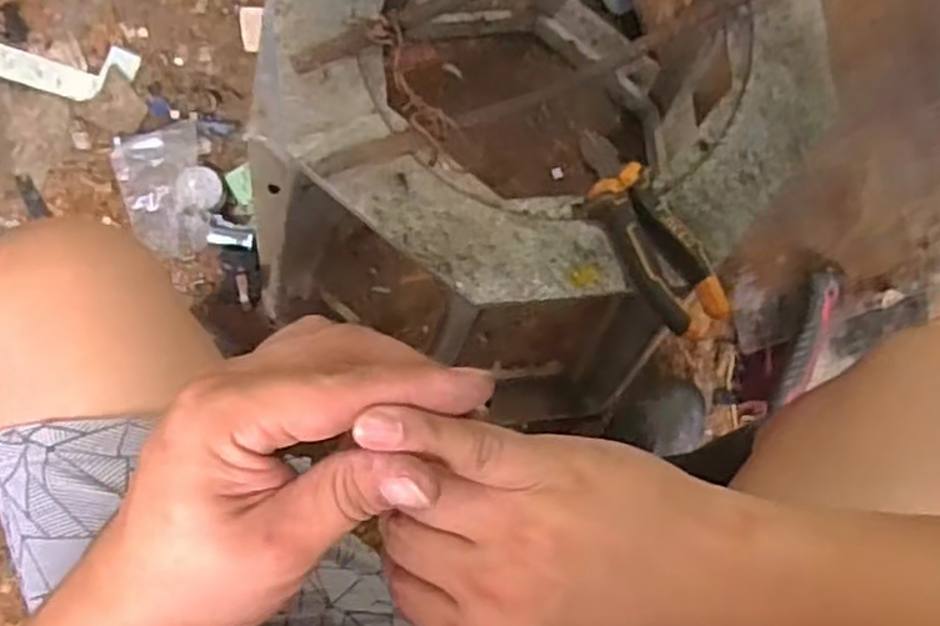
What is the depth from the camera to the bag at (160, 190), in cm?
88.4
